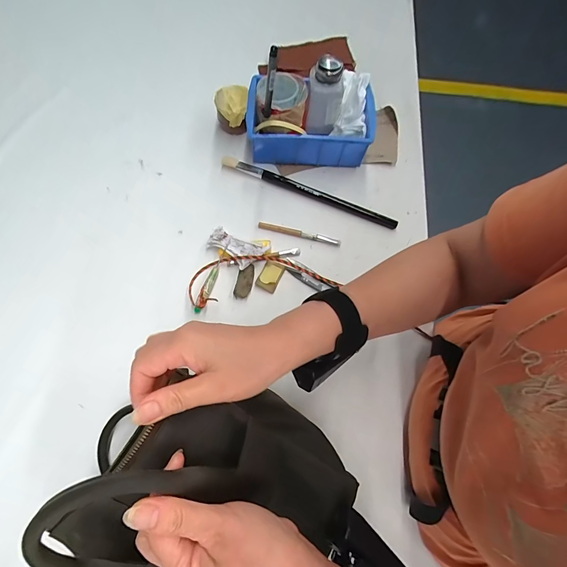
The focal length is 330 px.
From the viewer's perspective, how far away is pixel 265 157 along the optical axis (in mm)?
561

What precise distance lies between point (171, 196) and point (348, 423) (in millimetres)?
439

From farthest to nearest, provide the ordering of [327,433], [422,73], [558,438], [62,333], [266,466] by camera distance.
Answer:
[422,73] → [62,333] → [327,433] → [266,466] → [558,438]

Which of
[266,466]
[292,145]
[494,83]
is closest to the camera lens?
[266,466]

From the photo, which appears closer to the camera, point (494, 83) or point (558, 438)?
point (558, 438)

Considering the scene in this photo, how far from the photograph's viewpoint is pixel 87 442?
0.382 metres

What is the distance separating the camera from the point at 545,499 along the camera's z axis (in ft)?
0.638

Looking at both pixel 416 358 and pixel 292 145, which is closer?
pixel 416 358

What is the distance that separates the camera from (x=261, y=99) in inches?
20.41

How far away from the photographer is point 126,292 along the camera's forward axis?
489 millimetres

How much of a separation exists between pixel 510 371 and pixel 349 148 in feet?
1.358

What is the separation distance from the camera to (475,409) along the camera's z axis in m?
0.254

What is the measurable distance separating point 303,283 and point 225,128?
1.021 feet

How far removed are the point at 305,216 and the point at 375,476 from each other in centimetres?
37.7

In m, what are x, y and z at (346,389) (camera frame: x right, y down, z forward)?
(0.085, 0.144, 0.440)

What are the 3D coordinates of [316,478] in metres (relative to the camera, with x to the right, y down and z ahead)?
(0.031, 0.182, 0.296)

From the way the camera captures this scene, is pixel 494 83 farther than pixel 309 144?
Yes

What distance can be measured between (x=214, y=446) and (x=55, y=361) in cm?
32.2

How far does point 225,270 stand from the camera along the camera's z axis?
491 mm

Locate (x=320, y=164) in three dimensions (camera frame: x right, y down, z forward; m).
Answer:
(0.061, -0.198, 0.566)

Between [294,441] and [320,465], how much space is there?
33mm

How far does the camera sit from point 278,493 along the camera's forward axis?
0.273 metres

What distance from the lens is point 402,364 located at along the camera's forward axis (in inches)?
17.90
